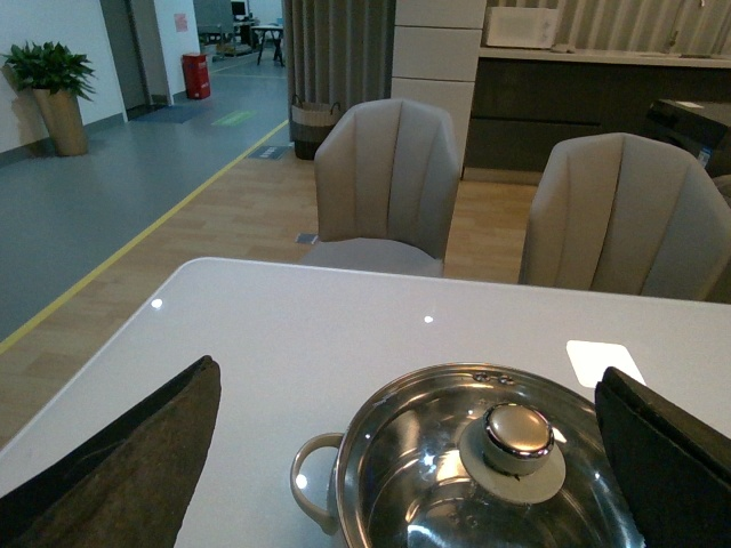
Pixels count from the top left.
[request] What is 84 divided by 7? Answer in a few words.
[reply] It is 12.
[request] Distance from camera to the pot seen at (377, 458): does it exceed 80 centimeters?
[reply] no
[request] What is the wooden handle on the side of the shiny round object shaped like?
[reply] It's a loop, but metal-looking, not wooden.
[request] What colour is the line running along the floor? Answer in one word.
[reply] Yellow
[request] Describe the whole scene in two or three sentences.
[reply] A shiny metal pan-like object with a side handle and a round knob in its middle sits on a white table, with dark gripper fingers at either side of the view. Two padded chairs stand on the far side of the table. Behind them are cabinets and a counter, and a hallway with a potted plant is on the left.
